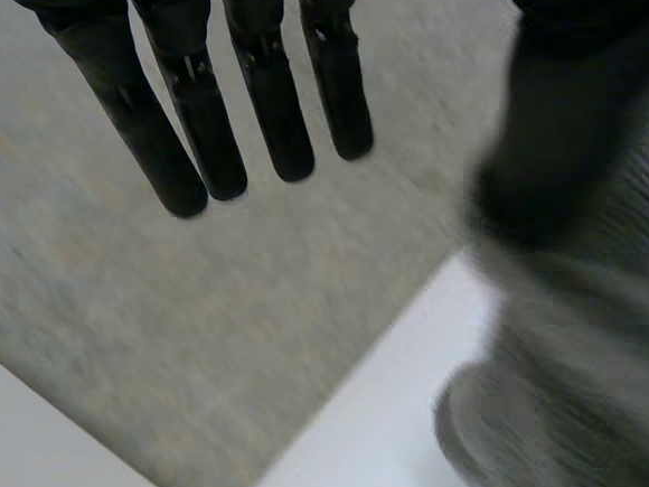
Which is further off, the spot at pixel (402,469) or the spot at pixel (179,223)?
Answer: the spot at pixel (179,223)
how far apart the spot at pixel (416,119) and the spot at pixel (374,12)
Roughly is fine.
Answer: roughly 172 millimetres
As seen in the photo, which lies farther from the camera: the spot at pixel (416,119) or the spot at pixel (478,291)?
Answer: the spot at pixel (416,119)
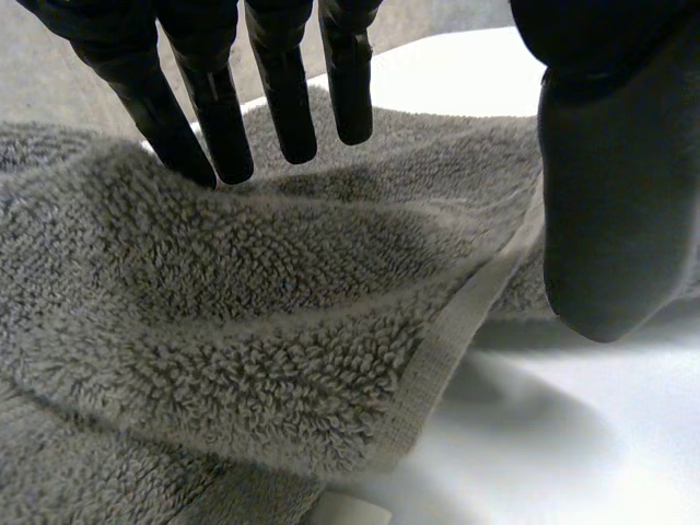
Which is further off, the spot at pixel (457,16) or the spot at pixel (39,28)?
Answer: the spot at pixel (457,16)
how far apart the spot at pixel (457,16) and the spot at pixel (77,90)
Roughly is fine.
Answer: roughly 759 millimetres
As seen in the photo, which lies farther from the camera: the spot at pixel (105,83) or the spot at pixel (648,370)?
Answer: the spot at pixel (105,83)
